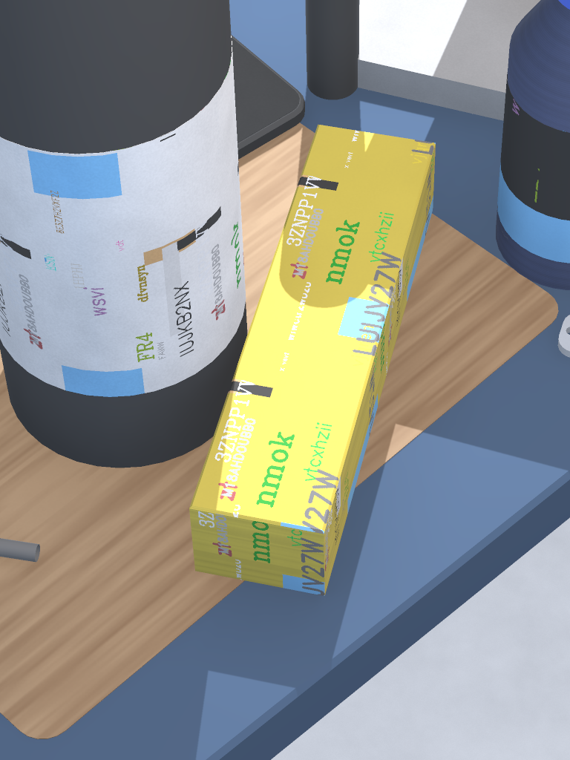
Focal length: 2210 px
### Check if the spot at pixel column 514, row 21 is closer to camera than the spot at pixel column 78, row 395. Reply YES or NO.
NO

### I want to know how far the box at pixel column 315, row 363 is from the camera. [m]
0.753 metres

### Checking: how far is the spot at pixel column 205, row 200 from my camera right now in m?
0.693 metres

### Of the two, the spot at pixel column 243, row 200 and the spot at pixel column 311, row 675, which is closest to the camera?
the spot at pixel column 311, row 675

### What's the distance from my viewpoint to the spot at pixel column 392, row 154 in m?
0.815 metres

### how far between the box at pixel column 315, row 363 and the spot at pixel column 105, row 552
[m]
0.096 metres

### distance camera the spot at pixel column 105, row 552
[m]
0.752 metres

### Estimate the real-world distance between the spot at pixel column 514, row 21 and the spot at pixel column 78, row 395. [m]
0.265 metres

